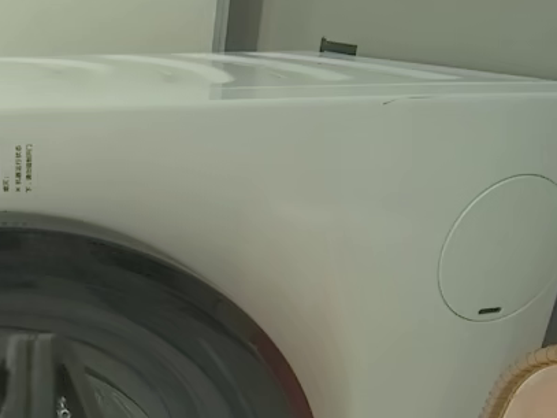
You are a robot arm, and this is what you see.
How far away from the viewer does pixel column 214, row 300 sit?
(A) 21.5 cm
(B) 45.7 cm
B
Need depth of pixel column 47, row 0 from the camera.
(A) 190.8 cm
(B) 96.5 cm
B
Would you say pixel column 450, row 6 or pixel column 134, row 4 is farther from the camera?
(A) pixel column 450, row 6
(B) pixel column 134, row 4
B
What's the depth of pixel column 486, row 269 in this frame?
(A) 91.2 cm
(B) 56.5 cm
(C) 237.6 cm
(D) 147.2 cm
B
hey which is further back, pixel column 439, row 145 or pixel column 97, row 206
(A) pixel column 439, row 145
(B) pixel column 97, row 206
A
